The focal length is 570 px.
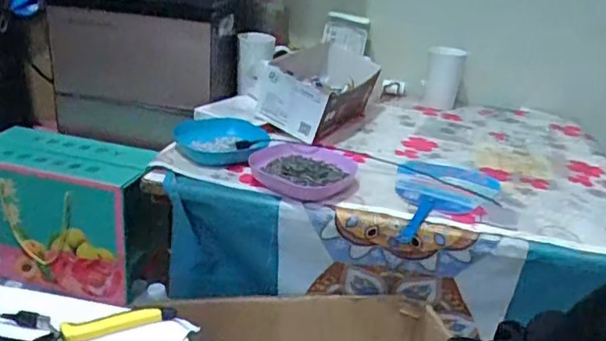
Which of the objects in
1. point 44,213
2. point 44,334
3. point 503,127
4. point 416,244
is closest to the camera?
point 44,334

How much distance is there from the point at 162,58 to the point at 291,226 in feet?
1.41

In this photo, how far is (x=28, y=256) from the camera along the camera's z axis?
3.228 feet

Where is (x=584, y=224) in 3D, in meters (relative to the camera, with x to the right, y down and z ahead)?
(0.375, 0.072, 0.756)

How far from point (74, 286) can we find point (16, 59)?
421mm

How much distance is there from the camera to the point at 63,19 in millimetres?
984

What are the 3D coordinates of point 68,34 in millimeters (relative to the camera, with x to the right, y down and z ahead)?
(-412, -239, 997)

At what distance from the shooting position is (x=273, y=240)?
0.77 meters

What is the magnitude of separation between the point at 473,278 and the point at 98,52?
2.397 feet

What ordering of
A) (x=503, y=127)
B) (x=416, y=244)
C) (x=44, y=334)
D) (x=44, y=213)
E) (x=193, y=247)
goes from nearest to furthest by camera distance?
(x=44, y=334) < (x=416, y=244) < (x=193, y=247) < (x=44, y=213) < (x=503, y=127)

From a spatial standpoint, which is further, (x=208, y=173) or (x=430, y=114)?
(x=430, y=114)

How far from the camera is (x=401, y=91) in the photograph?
118.1 cm

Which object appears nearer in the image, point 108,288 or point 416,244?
point 416,244

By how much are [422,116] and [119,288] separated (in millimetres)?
642

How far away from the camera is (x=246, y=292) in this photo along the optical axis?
2.706ft

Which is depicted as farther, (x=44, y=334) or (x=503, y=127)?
(x=503, y=127)

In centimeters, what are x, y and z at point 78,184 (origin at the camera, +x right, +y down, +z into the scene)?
(-35.5, 2.3, 89.6)

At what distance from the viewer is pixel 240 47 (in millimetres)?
1053

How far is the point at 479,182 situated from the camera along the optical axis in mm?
838

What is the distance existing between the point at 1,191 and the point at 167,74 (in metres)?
0.34

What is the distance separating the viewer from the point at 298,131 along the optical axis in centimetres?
93.0

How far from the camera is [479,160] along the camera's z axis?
3.074 ft

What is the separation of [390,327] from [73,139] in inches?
25.17
